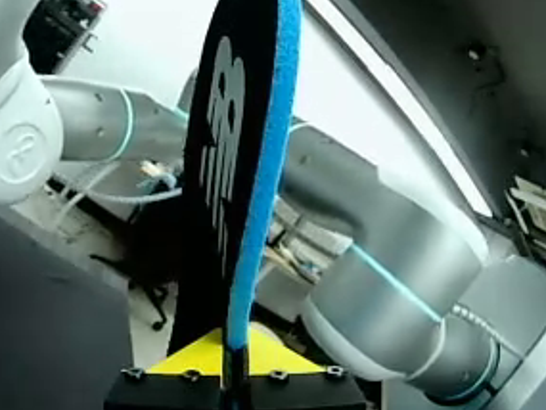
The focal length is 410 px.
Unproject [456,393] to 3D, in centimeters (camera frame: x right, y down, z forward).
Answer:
(24.7, 25.2, 45.8)

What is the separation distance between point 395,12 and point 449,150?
150.9 centimetres

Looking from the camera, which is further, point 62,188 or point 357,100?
point 357,100

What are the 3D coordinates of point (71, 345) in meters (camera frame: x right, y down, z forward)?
(-0.363, 0.267, 0.650)

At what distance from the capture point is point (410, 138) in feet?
13.157

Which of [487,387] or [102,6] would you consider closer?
[487,387]

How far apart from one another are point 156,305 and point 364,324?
2594 mm

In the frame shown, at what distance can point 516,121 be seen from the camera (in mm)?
3512

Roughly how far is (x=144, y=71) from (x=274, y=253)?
180.8cm

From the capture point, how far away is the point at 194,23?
111.06 inches

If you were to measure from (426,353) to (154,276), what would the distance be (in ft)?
8.761

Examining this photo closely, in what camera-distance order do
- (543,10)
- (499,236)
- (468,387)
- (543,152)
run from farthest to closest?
(499,236)
(543,152)
(543,10)
(468,387)

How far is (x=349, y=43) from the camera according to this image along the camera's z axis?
10.396ft

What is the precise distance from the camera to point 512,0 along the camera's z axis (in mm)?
2317

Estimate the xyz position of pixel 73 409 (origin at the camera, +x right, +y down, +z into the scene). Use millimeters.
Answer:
(-302, 328, 522)

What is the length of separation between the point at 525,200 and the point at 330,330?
3740mm

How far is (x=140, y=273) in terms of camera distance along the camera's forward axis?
111.89 inches

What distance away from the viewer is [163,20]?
2719mm

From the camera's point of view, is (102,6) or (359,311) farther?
(102,6)

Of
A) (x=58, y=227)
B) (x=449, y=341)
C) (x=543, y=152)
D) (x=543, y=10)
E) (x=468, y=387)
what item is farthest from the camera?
(x=543, y=152)

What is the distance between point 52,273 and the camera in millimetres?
796

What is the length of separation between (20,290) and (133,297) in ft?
6.775

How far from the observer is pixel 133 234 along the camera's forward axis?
3233 mm
